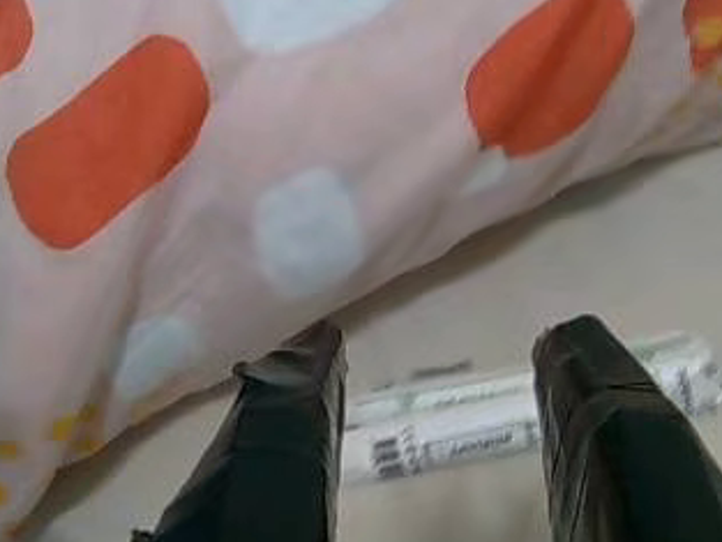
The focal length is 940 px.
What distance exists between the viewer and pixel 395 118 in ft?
0.934

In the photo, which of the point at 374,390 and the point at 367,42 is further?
the point at 374,390

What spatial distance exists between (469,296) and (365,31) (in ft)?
0.398

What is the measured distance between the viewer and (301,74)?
0.283 m

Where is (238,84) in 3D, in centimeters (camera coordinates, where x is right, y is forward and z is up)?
(-3.7, 28.4, 5.7)

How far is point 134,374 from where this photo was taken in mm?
313

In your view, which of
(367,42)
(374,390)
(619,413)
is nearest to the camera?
(619,413)

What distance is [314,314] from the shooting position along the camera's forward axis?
1.065 feet

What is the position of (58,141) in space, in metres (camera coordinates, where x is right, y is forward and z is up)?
(-0.094, 0.288, 0.040)

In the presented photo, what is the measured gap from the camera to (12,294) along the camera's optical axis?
291mm

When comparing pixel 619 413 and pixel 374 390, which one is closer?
pixel 619 413

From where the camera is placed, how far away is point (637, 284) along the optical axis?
0.346 meters

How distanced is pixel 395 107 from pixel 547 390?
17.4 centimetres

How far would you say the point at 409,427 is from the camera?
32.8 centimetres

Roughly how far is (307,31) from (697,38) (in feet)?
0.397

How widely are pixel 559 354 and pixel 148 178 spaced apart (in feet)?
0.639

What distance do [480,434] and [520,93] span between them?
11.7 centimetres

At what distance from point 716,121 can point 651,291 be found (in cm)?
6.5

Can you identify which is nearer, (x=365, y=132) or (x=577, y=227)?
(x=365, y=132)

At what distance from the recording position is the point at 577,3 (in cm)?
27.9

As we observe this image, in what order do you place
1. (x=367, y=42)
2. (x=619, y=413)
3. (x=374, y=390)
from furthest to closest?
(x=374, y=390), (x=367, y=42), (x=619, y=413)

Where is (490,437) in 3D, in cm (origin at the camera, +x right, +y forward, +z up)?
(4.4, 32.3, -5.7)

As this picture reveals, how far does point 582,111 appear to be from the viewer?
29.5 cm
